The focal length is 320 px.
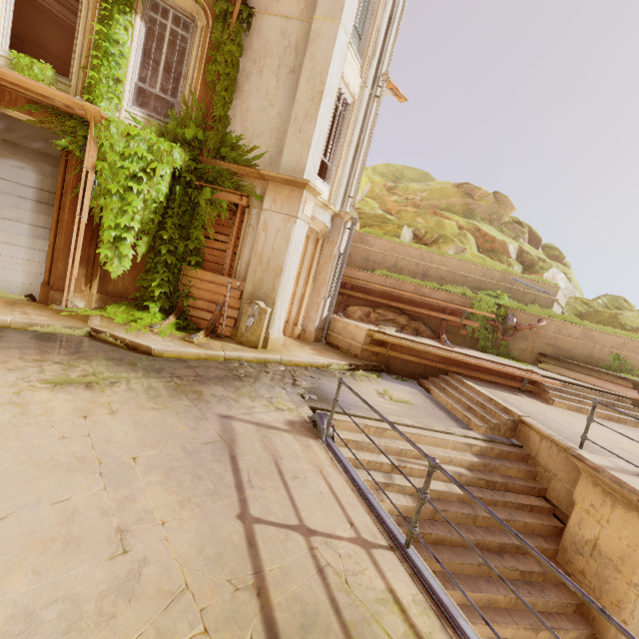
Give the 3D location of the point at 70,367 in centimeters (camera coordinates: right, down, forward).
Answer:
(-406, 79, 521)

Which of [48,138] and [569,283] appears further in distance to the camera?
[569,283]

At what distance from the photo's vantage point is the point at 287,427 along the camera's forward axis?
16.7 feet

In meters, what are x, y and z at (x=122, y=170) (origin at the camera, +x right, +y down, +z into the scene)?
(-4.65, -3.52, 7.53)

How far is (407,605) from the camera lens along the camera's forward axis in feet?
8.68

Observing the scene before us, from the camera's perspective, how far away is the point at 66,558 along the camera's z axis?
91.6 inches

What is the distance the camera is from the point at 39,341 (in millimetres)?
5895

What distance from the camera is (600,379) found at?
1114 centimetres

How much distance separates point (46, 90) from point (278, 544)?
8540 mm

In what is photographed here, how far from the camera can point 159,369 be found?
6.03 meters

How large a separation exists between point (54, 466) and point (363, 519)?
126 inches

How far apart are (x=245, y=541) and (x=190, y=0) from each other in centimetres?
1123

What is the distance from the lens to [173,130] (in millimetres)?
8188

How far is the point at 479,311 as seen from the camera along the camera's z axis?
40.7 ft

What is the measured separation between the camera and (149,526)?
2752 millimetres

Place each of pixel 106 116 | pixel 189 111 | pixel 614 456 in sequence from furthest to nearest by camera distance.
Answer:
pixel 189 111 > pixel 106 116 > pixel 614 456

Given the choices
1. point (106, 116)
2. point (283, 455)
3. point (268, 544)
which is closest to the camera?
point (268, 544)

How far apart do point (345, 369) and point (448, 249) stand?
11428mm

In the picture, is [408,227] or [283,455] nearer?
[283,455]

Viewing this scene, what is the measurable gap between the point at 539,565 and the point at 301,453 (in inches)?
175

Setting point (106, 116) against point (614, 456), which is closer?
point (614, 456)

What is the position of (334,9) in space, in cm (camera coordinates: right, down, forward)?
(38, -760, 783)

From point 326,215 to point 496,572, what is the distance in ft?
31.2
